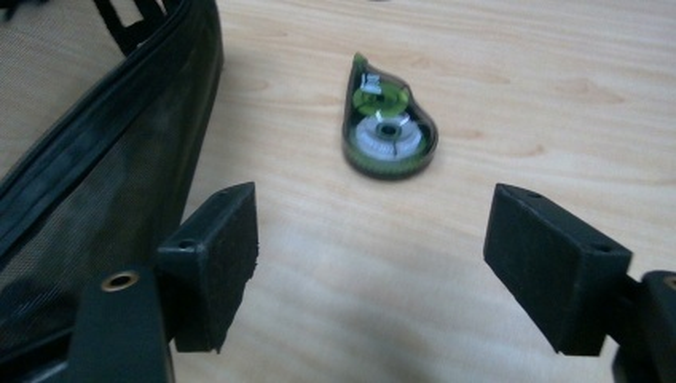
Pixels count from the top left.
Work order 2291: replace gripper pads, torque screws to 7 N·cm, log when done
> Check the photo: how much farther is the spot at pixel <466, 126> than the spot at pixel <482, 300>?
roughly 6 cm
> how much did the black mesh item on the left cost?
The photo doesn't show its price, so I can't tell.
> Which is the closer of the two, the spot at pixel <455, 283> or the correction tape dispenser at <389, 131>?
the spot at pixel <455, 283>
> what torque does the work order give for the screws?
The work order gives 7 N·cm.
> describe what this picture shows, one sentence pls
A green and white correction tape dispenser in a dark see-through case lies on a light wood-grain surface, with two black gripper jaws in front and a black mesh item with dark trim on the left.
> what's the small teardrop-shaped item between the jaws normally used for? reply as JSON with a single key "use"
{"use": "covering up writing mistakes on paper with correction tape"}
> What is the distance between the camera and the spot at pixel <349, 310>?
roughly 14 cm
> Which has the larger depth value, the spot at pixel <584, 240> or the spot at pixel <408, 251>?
the spot at pixel <408, 251>
